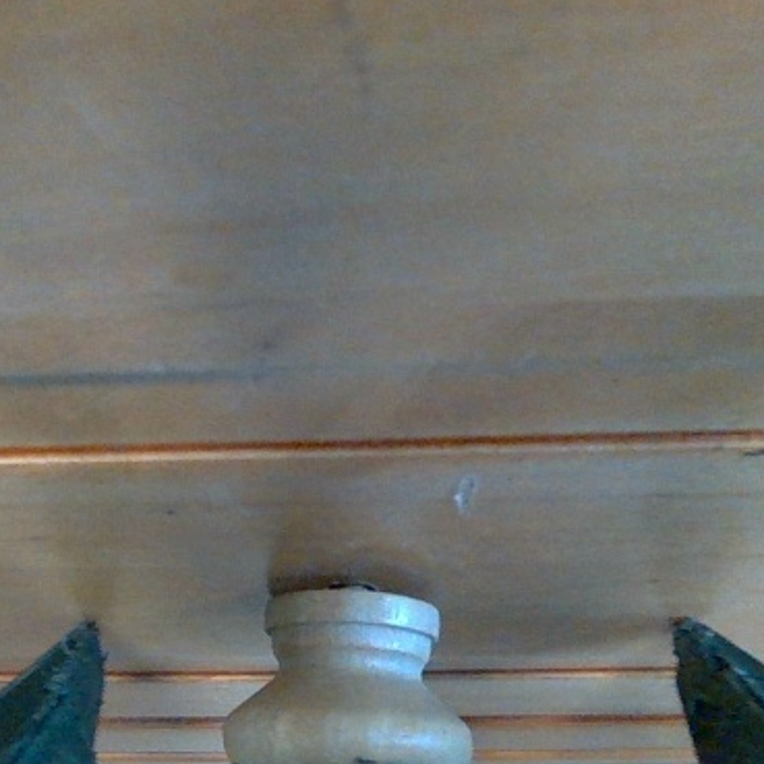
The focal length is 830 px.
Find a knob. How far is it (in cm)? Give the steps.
Location: (350, 719)
Edge pixels: (263, 686), (470, 761)
Span in pixels = √((470 − 263)² + (761 − 686)²) = 220 px
Physical span ≈ 2.2 cm
Depth = focal length × physical span ÷ span in pixels = 830 × 2.2 ÷ 220 = 8.3 cm
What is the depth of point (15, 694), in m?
0.083
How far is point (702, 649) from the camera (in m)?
0.090
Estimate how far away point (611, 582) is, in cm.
8.9
